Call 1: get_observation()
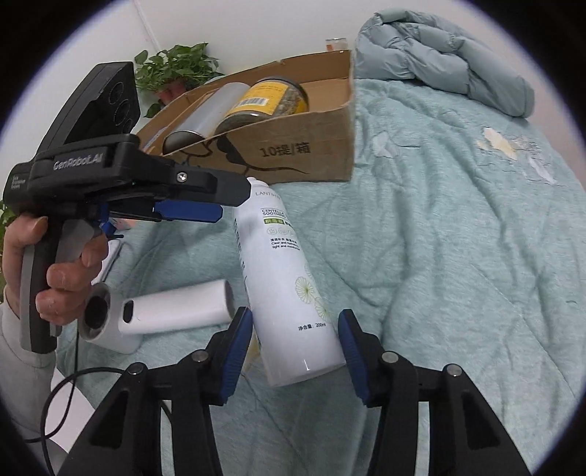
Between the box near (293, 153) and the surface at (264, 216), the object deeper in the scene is the box near (293, 153).
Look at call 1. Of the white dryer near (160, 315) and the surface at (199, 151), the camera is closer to the white dryer near (160, 315).
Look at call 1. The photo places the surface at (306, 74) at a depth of 34.0 cm.
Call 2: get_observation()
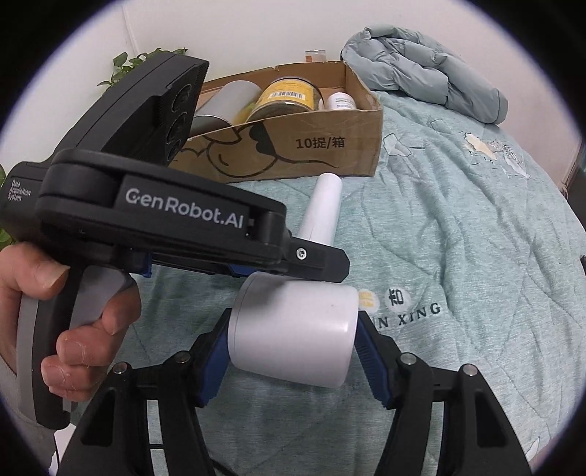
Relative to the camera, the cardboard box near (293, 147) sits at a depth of 18.8 cm.
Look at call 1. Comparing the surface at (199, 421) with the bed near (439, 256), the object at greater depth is the bed near (439, 256).
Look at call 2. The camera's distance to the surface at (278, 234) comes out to 6.1 cm.
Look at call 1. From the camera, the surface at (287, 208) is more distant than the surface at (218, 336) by 10.2 cm.
